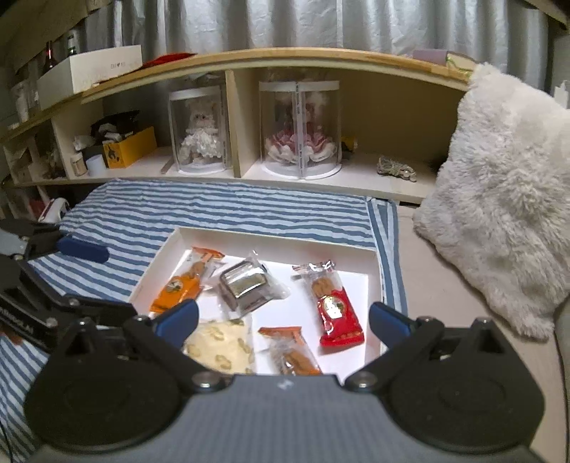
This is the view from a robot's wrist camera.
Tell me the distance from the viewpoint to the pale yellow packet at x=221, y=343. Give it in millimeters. 292
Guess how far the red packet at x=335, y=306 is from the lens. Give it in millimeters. 317
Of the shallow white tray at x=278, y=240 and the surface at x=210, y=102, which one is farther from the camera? surface at x=210, y=102
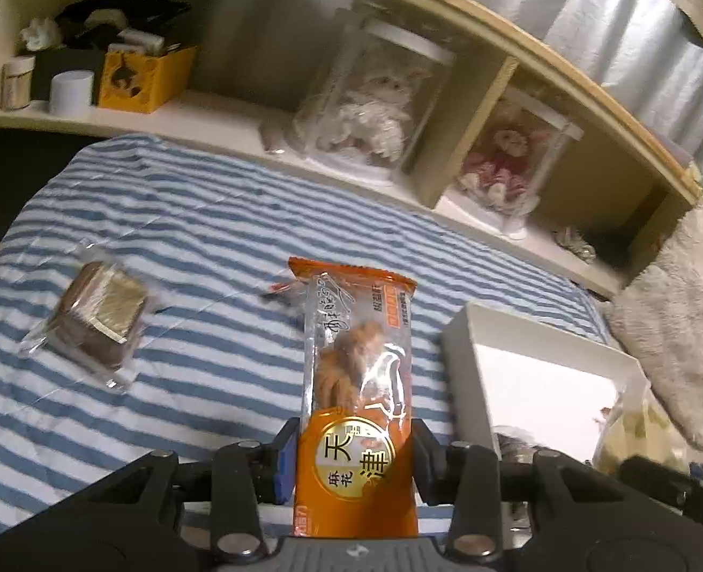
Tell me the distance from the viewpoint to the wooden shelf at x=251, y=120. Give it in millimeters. 579
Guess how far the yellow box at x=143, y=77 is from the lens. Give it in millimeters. 451
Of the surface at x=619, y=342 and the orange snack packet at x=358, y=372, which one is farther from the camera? surface at x=619, y=342
